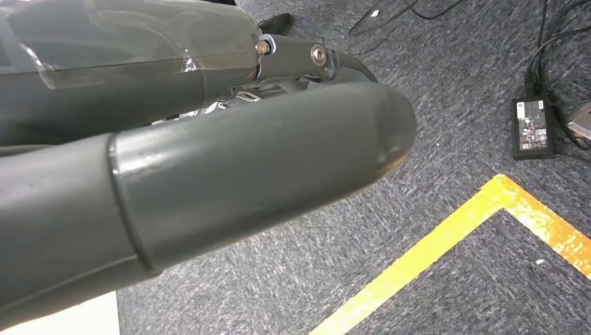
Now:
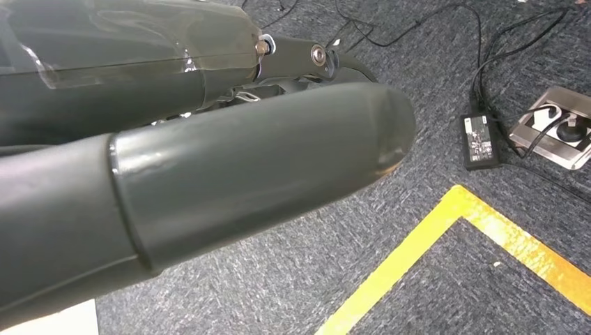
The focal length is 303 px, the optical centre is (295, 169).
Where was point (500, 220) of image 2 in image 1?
[547, 216]
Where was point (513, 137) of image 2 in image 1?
[573, 126]
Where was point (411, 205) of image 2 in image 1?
[446, 192]
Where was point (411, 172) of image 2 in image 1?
[449, 157]
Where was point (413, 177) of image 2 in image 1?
[451, 163]
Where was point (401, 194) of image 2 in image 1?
[436, 179]
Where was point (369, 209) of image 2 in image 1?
[399, 193]
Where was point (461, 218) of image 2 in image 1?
[502, 209]
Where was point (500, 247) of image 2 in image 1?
[545, 244]
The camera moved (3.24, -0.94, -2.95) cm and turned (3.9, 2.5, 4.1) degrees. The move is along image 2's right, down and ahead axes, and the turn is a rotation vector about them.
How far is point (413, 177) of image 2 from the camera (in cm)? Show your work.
Same point in image 1: (451, 163)
Lens distortion: small
With the camera's turn undone = (451, 163) rotated by (-3.9, -2.5, -4.1) degrees = (435, 173)
Parallax in x = 435 − 413 = 22 px
Pixels from centre = 435 − 295 = 140 px
Depth = (focal length × move right − pixels from centre × move ahead) / parallax = (303 × 3.24 − 140 × (-2.95)) / 22 = (981.72 − (-413)) / 22 = 1394.72 / 22 = 63.4 cm
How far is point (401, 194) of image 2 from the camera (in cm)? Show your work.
Same point in image 1: (436, 179)
Lens distortion: small
With the camera's turn undone = (436, 179) rotated by (-3.9, -2.5, -4.1) degrees = (422, 190)
Parallax in x = 422 − 401 = 21 px
Pixels from centre = 422 − 295 = 127 px
Depth = (focal length × move right − pixels from centre × move ahead) / parallax = (303 × 3.24 − 127 × (-2.95)) / 21 = (981.72 − (-374.65)) / 21 = 1356.37 / 21 = 64.6 cm
